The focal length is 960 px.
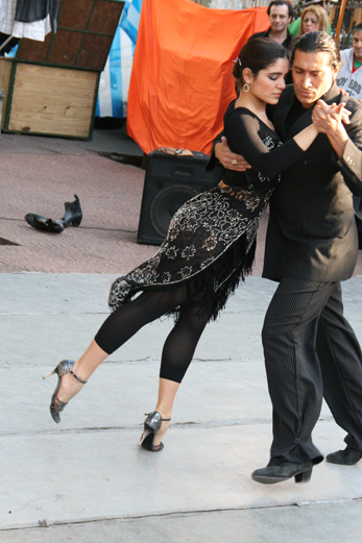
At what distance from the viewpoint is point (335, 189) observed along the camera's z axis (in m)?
3.85

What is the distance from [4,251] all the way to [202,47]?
199 inches

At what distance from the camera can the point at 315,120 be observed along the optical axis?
3.57m

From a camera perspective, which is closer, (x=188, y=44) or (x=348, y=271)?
(x=348, y=271)

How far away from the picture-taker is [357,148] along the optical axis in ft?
12.0

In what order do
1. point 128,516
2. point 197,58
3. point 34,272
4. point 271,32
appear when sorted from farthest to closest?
1. point 197,58
2. point 271,32
3. point 34,272
4. point 128,516

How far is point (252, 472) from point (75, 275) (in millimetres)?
3406

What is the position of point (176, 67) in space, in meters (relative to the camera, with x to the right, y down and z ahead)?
(-0.05, -2.51, 11.77)

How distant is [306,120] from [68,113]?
1133cm

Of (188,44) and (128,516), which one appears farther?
(188,44)

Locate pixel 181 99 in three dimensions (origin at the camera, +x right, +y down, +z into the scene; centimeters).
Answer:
(0, -213, 1188)

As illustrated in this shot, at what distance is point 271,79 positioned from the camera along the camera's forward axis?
387 cm

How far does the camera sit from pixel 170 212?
28.6ft

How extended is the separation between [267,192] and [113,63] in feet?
41.1

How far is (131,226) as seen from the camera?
30.8ft

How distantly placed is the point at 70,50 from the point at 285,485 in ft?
37.4

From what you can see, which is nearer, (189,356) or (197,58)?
(189,356)

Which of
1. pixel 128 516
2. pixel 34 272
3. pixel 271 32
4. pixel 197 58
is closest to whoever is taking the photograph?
pixel 128 516

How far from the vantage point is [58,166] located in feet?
40.9

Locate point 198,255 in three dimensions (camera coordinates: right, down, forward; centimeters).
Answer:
(7, -7, 401)

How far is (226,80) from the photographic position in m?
11.6

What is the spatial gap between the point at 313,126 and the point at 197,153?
529 cm

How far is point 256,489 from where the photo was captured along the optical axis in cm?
396
